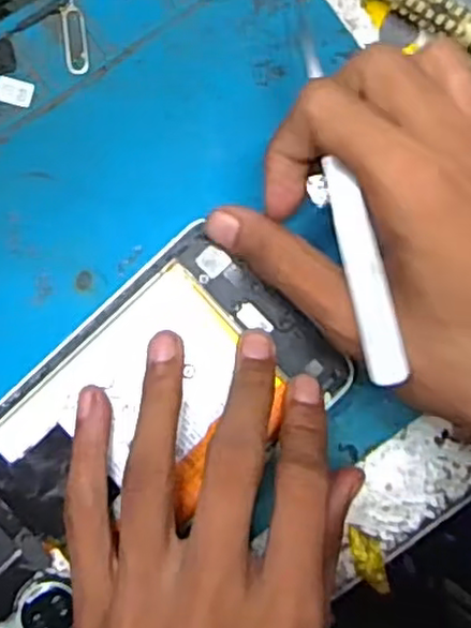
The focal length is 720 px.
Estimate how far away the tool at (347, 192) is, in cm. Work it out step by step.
Edge pixels: (304, 37), (394, 387)
Real size across the view ≈ 11.8 cm
Size in the image = √((394 - 304)² + (387 - 37)²) = 361 px
Distance = focal length × real size / size in the image = 720 × 11.8 / 361 = 23.5 cm
